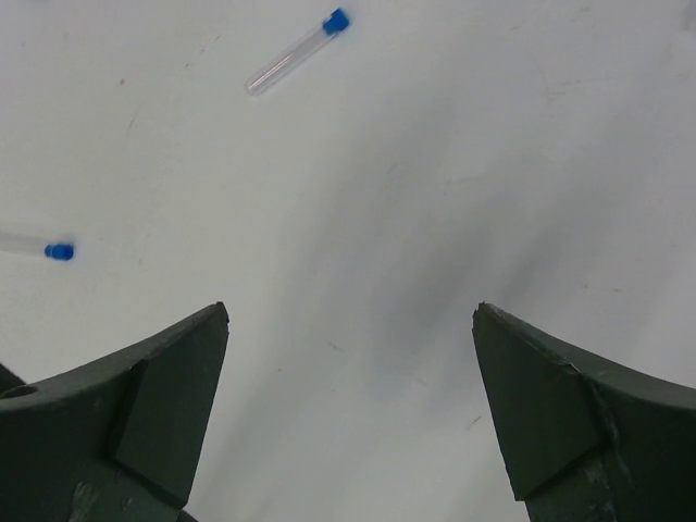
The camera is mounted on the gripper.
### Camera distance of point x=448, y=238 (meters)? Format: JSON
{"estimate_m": 0.281}

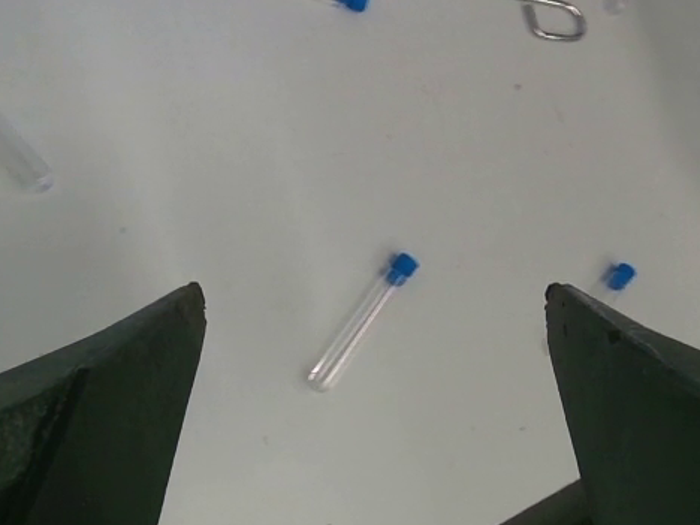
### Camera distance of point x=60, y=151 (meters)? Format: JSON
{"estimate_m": 0.277}

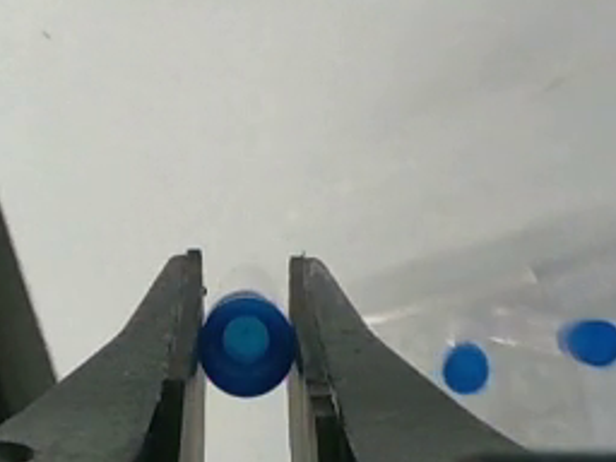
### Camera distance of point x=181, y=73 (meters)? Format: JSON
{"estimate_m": 0.372}

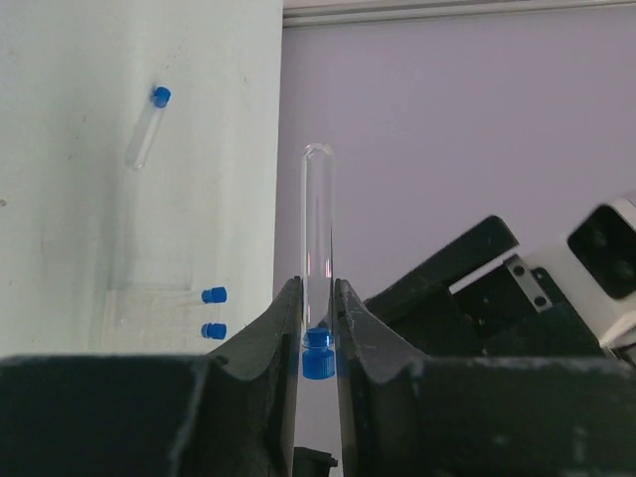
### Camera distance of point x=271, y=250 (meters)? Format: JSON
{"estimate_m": 0.722}

